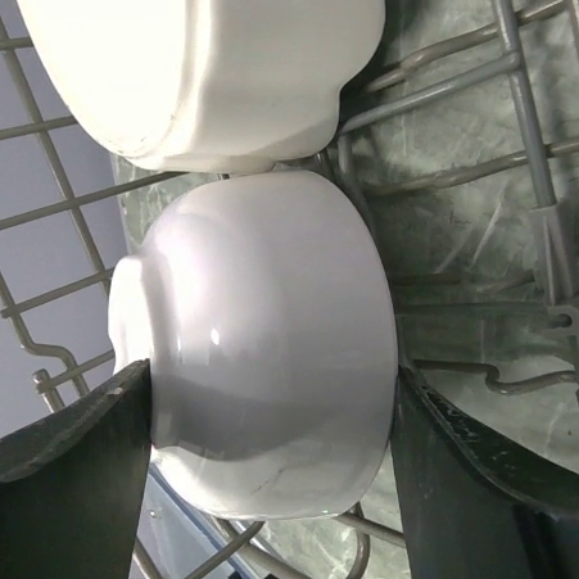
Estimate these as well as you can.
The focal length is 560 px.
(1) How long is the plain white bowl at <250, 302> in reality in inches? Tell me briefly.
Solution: It's about 3.4 inches long.
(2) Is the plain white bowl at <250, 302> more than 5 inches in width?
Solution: Nope.
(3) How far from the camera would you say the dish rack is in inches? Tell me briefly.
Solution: I'd estimate 5.1 inches.
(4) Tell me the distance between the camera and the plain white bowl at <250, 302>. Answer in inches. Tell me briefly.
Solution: About 4.9 inches.
